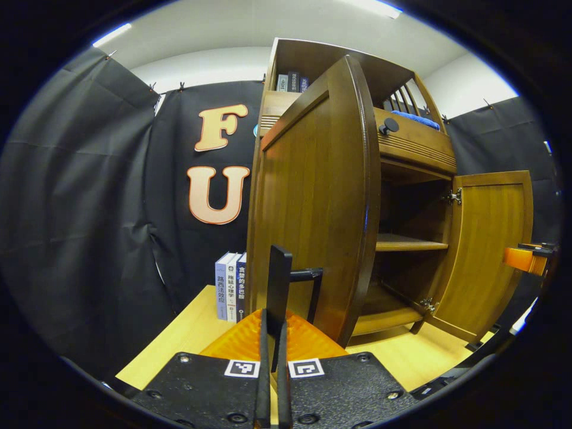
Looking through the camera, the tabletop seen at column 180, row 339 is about 35.9 centimetres away.
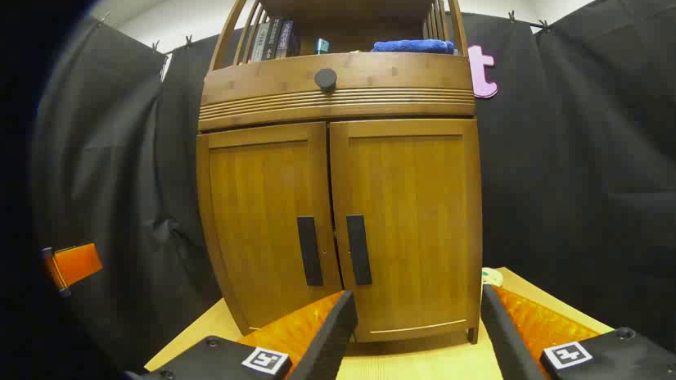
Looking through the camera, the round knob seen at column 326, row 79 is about 42.7 centimetres away.
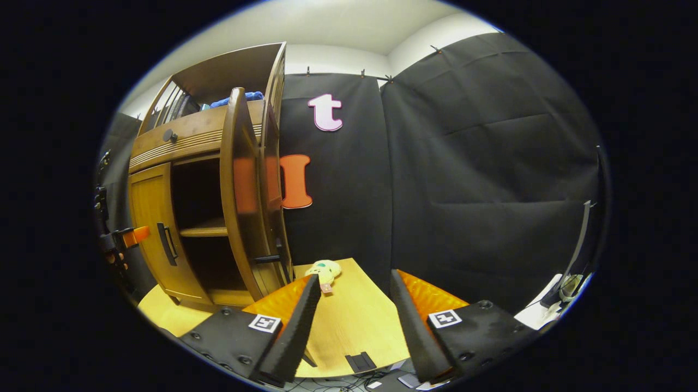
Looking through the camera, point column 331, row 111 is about 96.0 centimetres away.
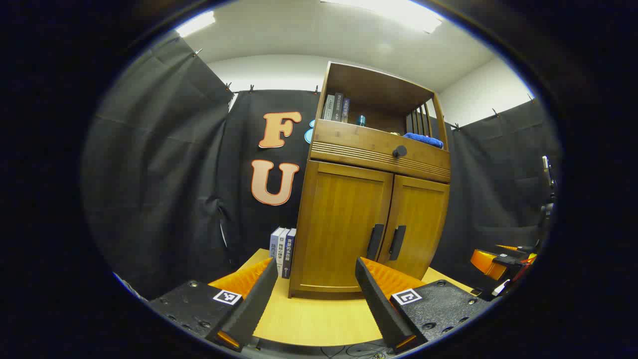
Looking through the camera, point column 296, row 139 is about 100.7 centimetres away.
